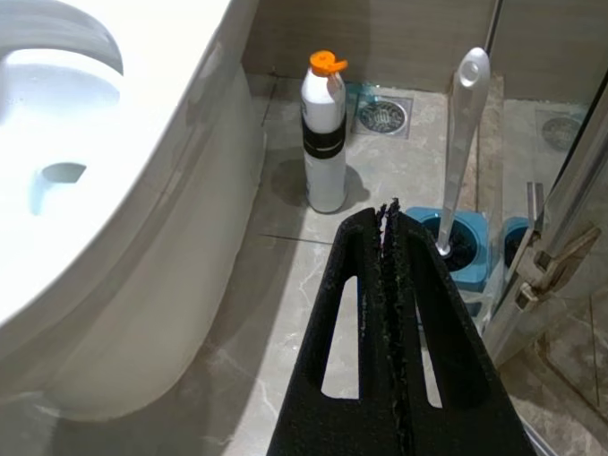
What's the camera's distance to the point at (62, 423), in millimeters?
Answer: 751
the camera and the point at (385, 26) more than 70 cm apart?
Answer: Yes.
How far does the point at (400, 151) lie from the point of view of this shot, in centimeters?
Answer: 98.1
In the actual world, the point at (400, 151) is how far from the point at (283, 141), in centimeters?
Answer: 20.4
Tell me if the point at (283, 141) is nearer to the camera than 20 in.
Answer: No.
